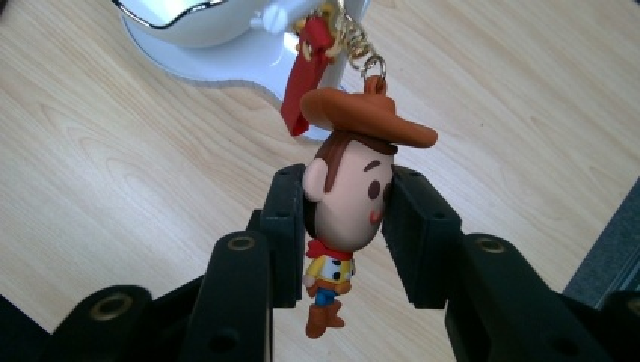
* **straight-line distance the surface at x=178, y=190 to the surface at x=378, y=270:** 192mm
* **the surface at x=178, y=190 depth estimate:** 291mm
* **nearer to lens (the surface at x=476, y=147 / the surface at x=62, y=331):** The surface at x=62, y=331
